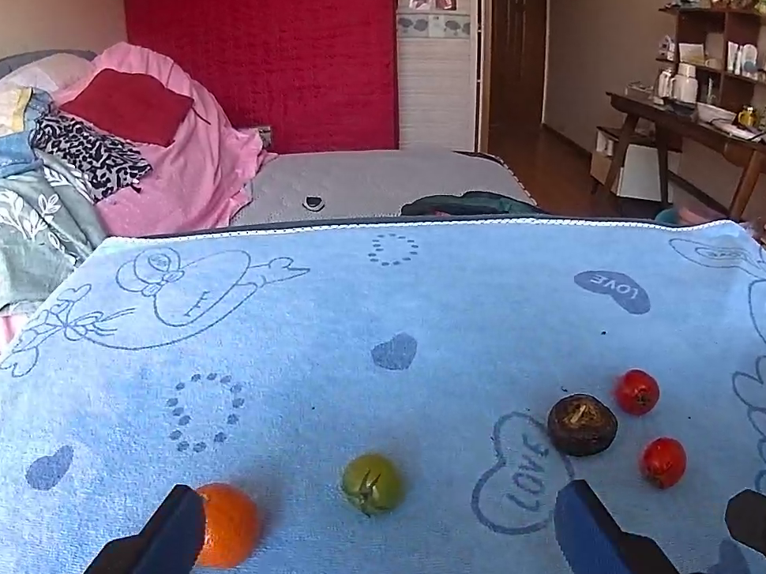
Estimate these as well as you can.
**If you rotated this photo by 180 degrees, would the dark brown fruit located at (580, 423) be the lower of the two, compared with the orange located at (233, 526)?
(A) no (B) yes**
B

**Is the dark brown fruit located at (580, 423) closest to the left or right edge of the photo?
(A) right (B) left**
A

